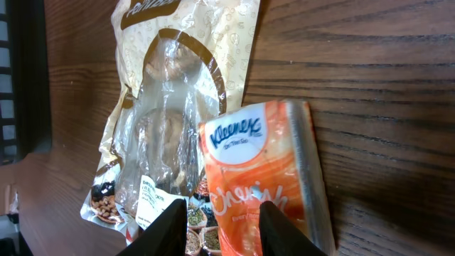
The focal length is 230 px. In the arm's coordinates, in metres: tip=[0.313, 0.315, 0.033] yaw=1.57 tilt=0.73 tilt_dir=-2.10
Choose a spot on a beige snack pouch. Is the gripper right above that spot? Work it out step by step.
Beige snack pouch: pixel (183, 38)
Where the gripper would land: (243, 201)
Gap right in the picture: about -0.045 m
Gap up in the picture: about 0.082 m
Picture right, in the arm's axes = (cos(yaw), sin(yaw)) = (cos(1.57), sin(1.57)) = (0.001, 1.000)
Picture up, in the arm's axes = (-sin(yaw), cos(yaw)) = (-1.000, 0.001)
Move = gap right * picture right + gap up * picture up = -0.045 * (0.001, 1.000) + 0.082 * (-1.000, 0.001) = (-0.082, -0.045) m
Goal = tip + move = (0.313, 0.315) + (-0.082, -0.045) = (0.231, 0.270) m
Length of the move = sqrt((-0.082)^2 + (-0.045)^2) = 0.094 m
Lined up (within 0.02 m)? 0.094 >= 0.02, so no
